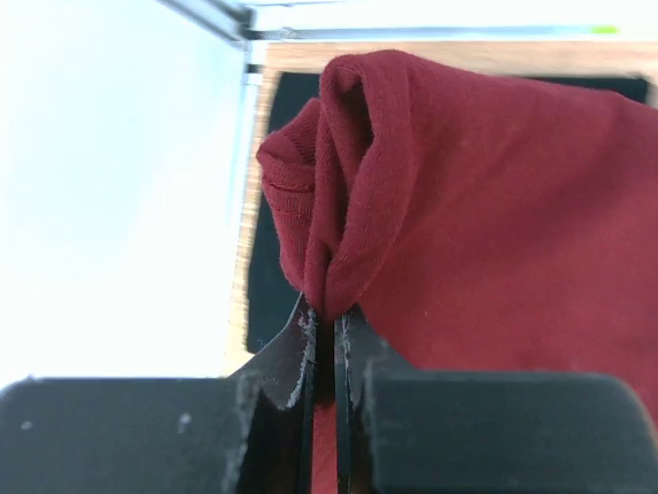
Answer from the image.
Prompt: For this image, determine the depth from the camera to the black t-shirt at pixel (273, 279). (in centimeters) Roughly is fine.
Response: 37 centimeters.

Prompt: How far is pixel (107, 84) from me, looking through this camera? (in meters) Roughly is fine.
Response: About 0.32 meters from the camera.

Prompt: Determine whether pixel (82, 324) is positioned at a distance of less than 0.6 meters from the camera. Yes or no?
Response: yes

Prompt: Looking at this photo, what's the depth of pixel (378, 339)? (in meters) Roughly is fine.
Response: Estimated at 0.10 meters.

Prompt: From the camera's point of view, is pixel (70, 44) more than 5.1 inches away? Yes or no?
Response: yes

